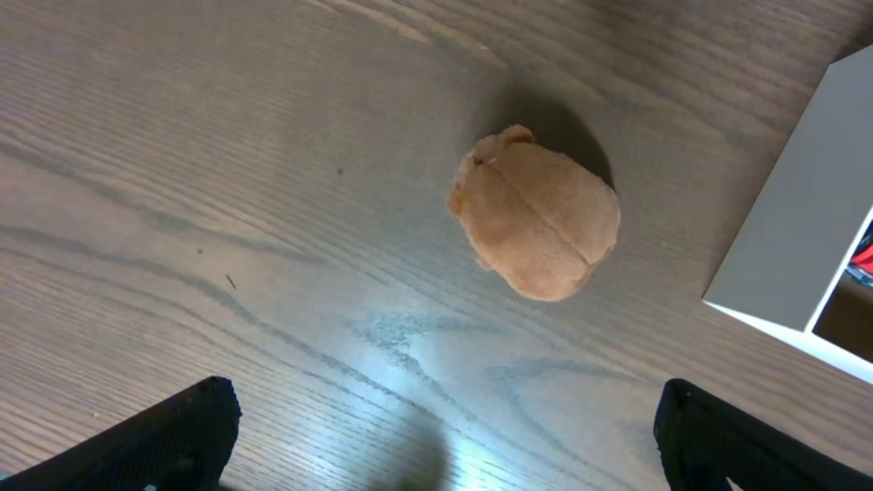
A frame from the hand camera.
Is the box @ x=808, y=220 closer to the image's left edge than to its right edge?
(a) no (b) yes
=> (a) no
Which way should the camera turn, left or right, for the box @ x=808, y=220 to leave the frame before whatever is at the centre of the current view does?
(a) left (b) right
=> (a) left
